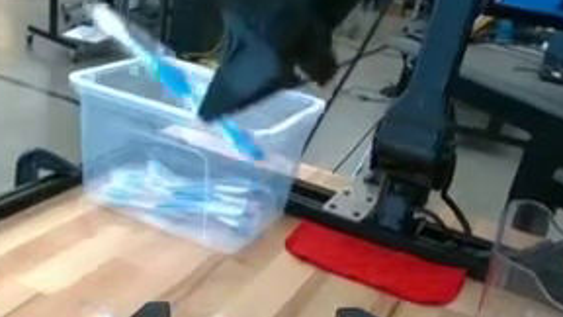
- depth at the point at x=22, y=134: 2.96 m
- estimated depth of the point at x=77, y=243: 0.64 m
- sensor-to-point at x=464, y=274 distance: 0.72 m
